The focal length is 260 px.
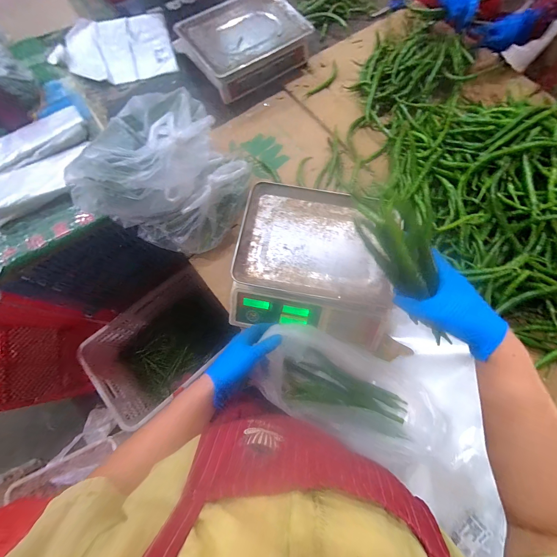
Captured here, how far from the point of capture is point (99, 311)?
3.507ft

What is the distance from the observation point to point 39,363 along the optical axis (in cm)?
130.4

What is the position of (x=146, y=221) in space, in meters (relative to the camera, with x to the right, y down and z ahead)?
(-0.304, -0.130, 0.598)

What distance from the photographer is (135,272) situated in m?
1.06

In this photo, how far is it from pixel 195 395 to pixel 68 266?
71.0 cm

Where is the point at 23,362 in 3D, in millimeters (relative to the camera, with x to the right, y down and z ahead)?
(-1211, 398, 1235)

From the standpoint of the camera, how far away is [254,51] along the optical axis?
0.74 meters

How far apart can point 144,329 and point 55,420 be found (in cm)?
68.2

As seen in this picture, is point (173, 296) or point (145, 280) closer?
point (145, 280)

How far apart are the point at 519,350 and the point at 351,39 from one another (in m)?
1.00

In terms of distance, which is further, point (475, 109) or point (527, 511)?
point (475, 109)

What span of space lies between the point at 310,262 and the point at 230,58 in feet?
2.10

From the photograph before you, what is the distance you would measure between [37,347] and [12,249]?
0.88m

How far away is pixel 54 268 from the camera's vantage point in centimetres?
77.2

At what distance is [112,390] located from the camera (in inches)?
45.19

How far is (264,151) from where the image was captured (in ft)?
2.38

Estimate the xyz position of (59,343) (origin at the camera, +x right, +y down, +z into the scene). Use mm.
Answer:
(-1124, 333, 1335)

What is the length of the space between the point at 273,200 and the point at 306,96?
0.43 m

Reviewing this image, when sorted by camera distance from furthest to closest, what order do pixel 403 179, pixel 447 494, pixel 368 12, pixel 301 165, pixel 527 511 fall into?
pixel 368 12
pixel 301 165
pixel 403 179
pixel 447 494
pixel 527 511

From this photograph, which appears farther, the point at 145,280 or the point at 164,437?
the point at 145,280

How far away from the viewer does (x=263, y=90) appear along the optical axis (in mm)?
810

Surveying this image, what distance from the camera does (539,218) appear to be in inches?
21.38

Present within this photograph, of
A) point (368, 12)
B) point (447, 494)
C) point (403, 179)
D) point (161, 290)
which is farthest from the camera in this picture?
point (161, 290)
